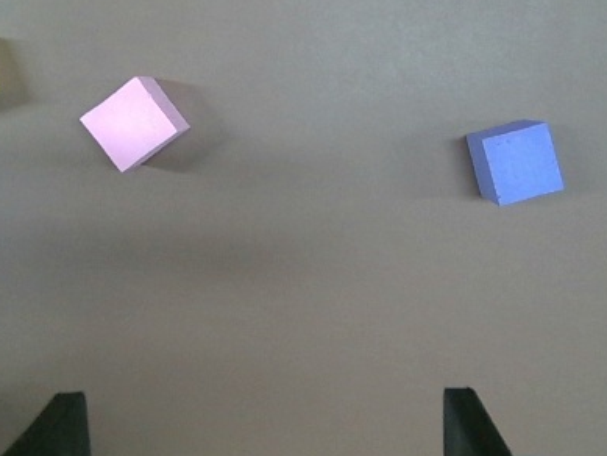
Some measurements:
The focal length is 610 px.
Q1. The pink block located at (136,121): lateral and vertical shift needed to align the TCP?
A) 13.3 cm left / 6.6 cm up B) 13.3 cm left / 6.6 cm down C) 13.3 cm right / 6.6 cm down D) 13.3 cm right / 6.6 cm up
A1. A

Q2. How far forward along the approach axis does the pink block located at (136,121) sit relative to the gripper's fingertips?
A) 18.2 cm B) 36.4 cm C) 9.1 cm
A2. B

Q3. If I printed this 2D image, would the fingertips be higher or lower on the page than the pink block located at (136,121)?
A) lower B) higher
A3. A

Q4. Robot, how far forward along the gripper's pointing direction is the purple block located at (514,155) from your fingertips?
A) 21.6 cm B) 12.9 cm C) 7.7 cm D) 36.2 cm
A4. D

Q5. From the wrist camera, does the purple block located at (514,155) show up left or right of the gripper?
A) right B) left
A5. A

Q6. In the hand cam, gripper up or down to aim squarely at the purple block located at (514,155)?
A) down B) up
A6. B

